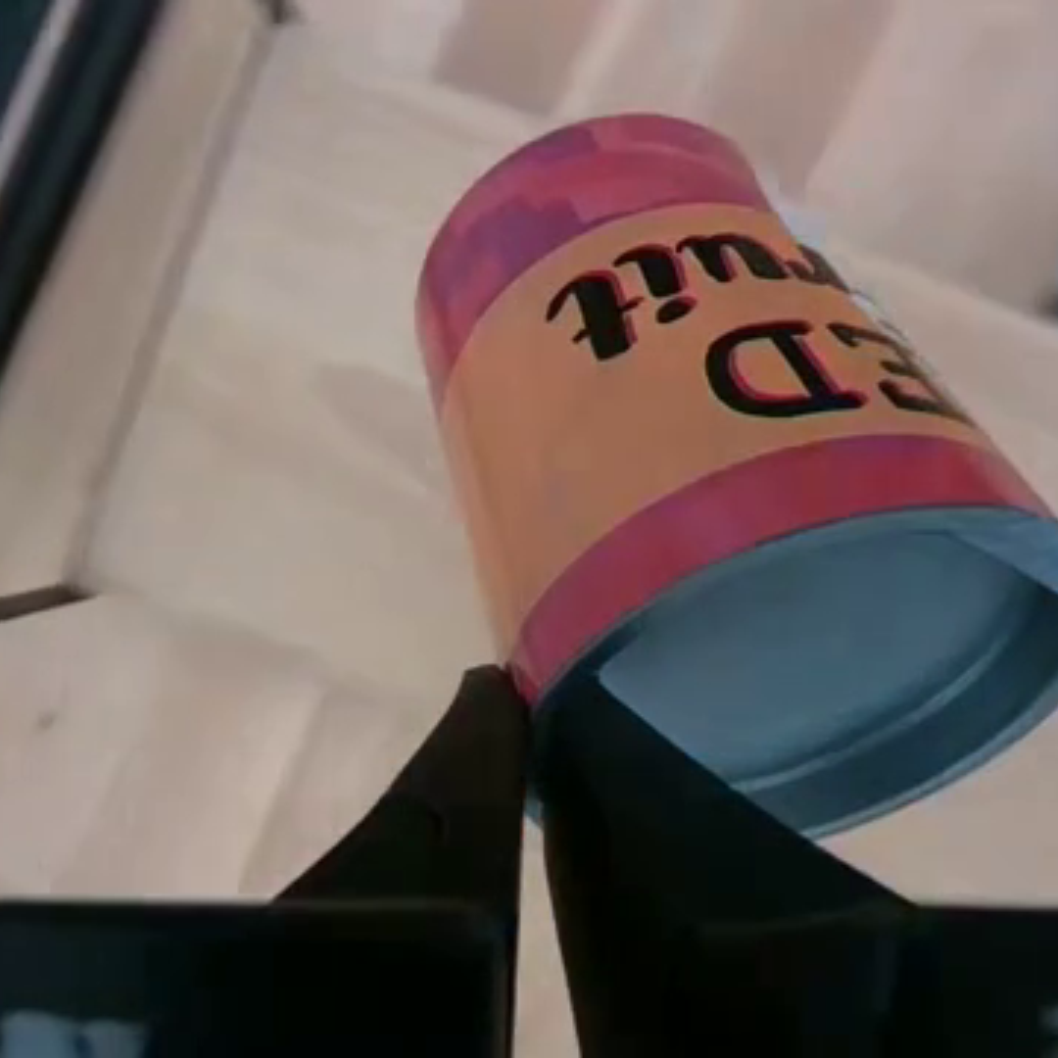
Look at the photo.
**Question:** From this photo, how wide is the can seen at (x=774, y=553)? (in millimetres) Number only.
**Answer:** 55

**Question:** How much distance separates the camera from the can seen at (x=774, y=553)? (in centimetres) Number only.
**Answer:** 8.2

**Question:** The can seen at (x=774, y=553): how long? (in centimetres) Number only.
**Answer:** 9.8

